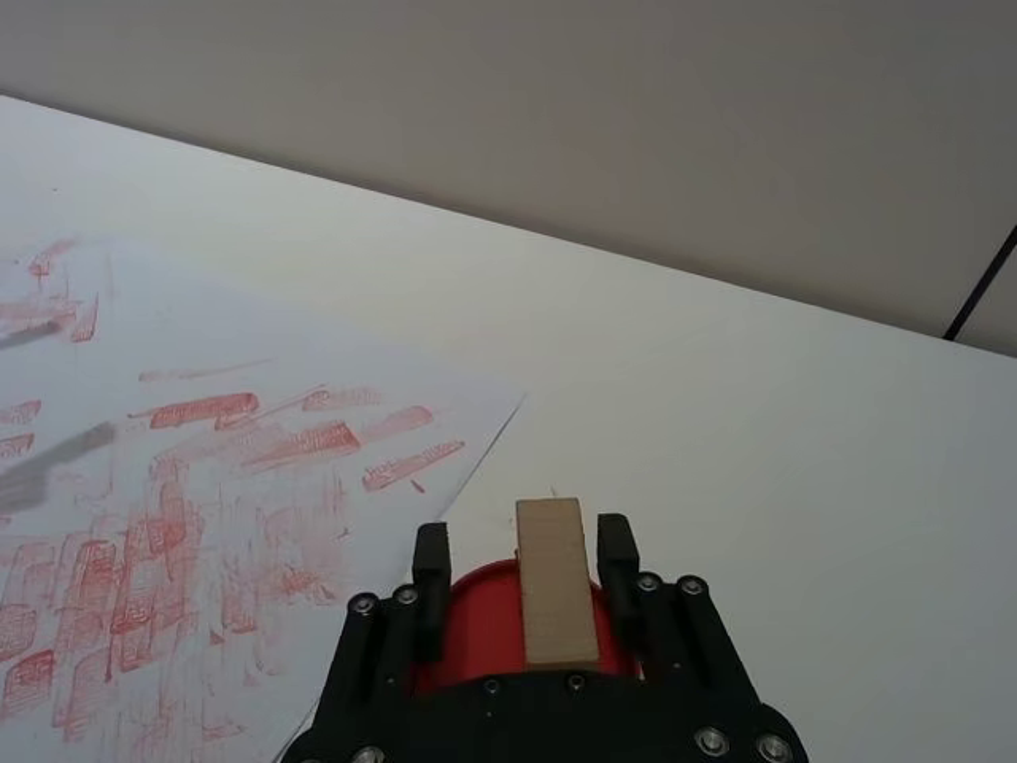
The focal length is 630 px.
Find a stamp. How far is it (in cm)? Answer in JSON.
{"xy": [555, 580], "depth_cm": 14.9}
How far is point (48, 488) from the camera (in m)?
0.224
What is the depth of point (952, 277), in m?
0.312
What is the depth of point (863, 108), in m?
0.285
